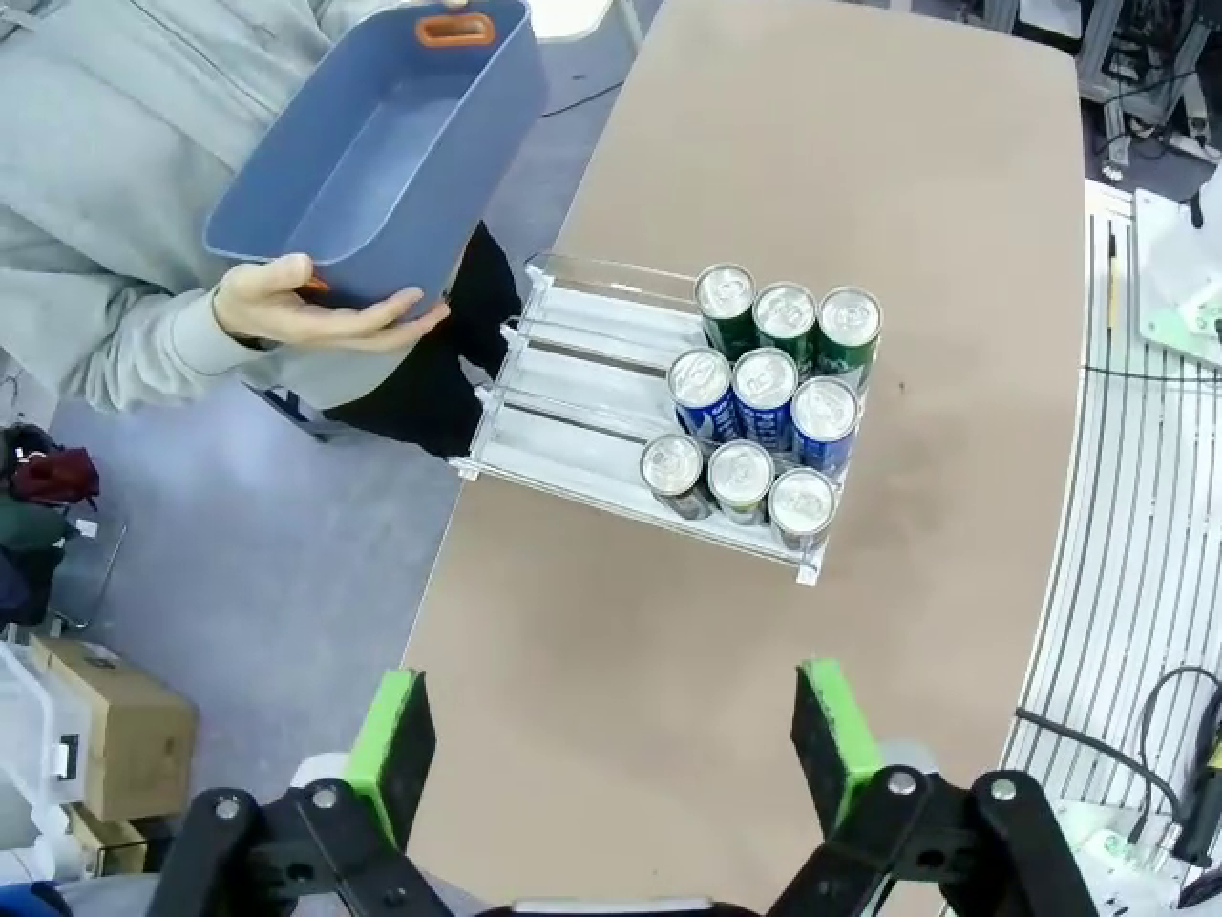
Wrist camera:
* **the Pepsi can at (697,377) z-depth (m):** 0.537
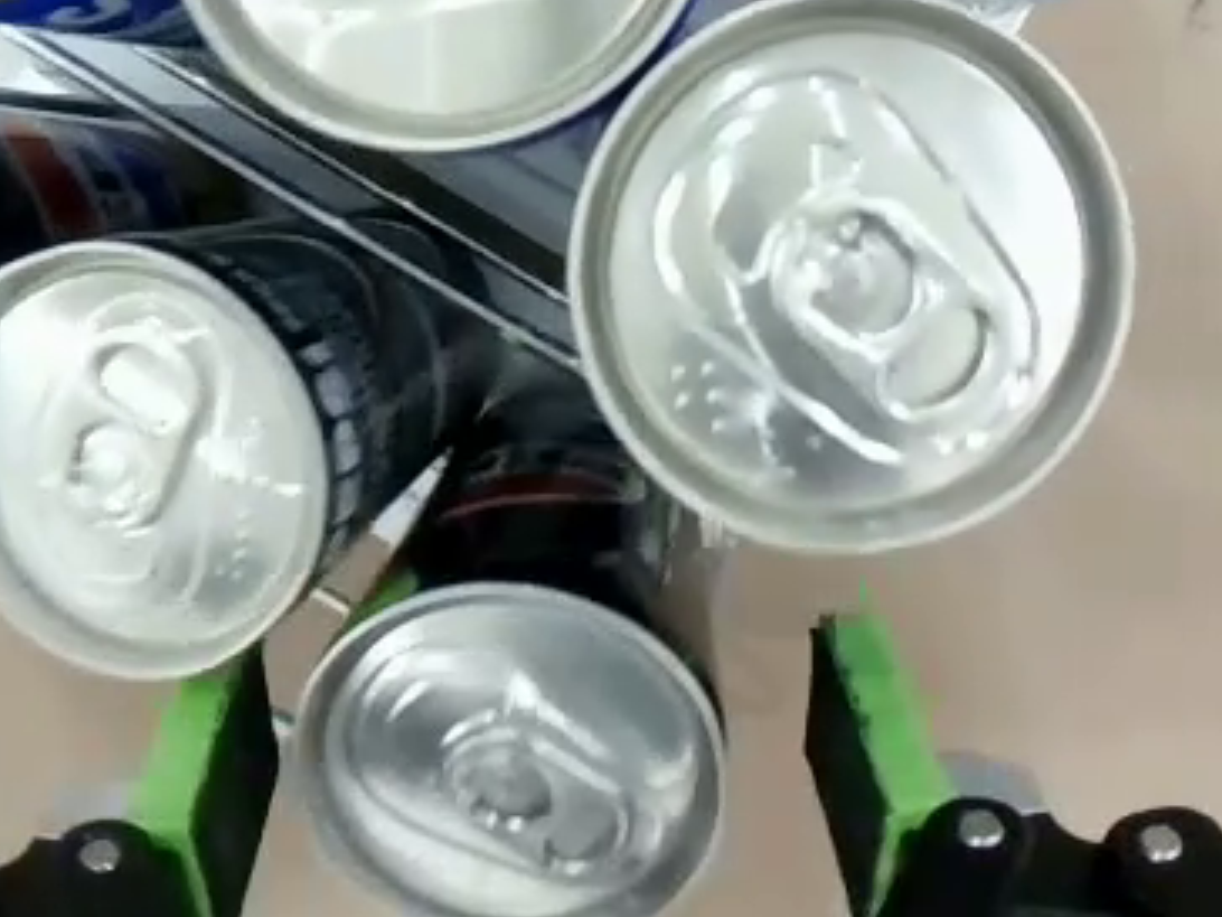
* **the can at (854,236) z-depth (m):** 0.106
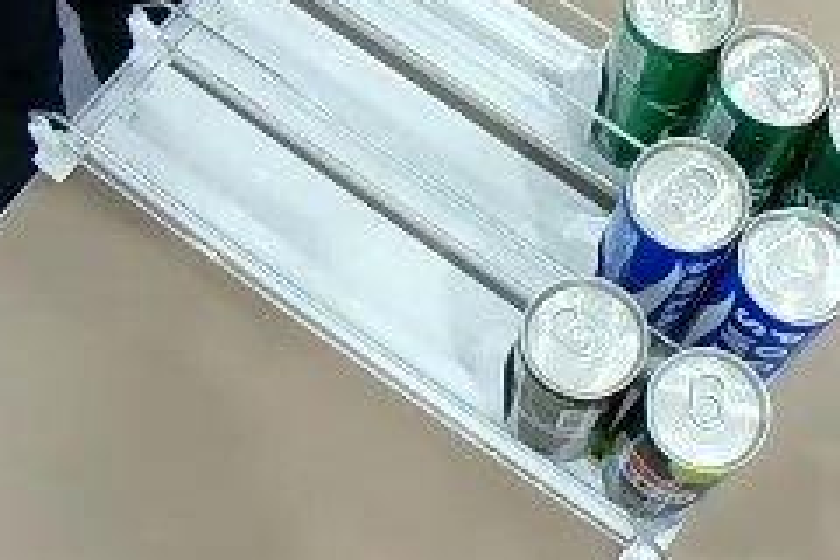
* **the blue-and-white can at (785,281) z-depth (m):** 0.504
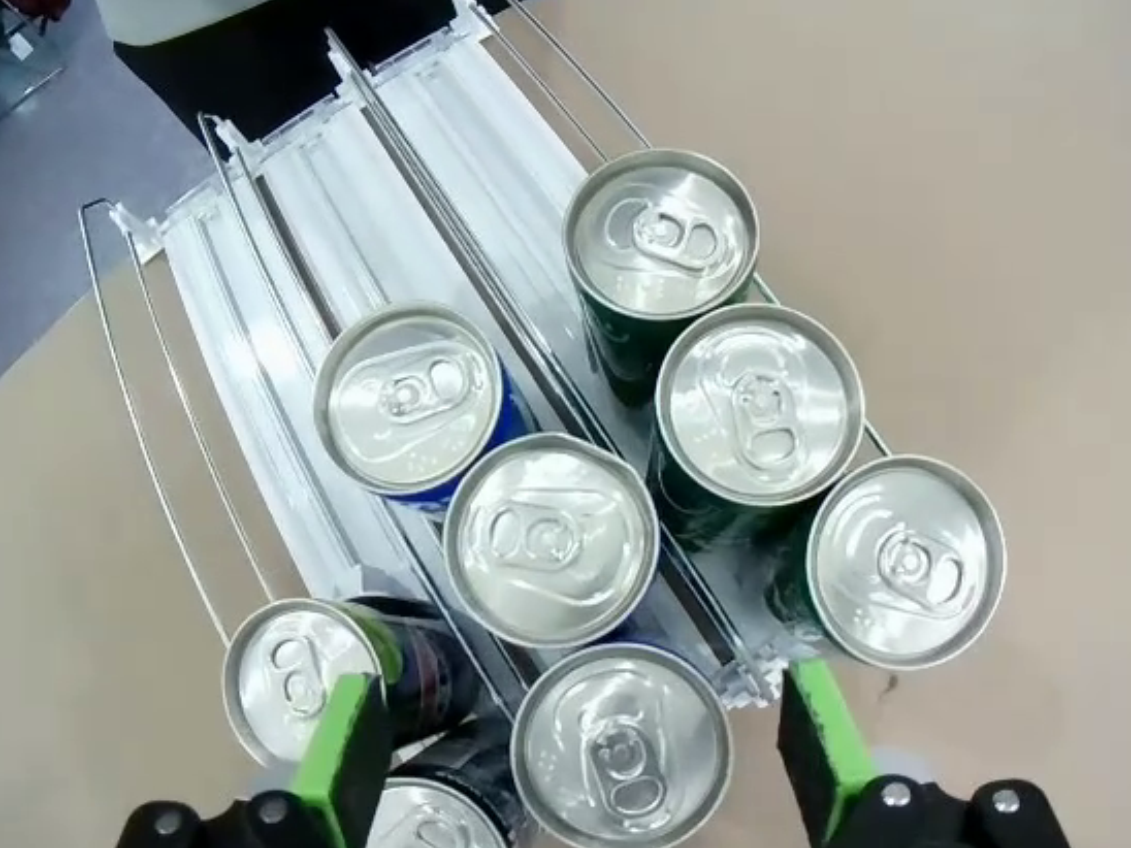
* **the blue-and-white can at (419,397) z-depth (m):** 0.187
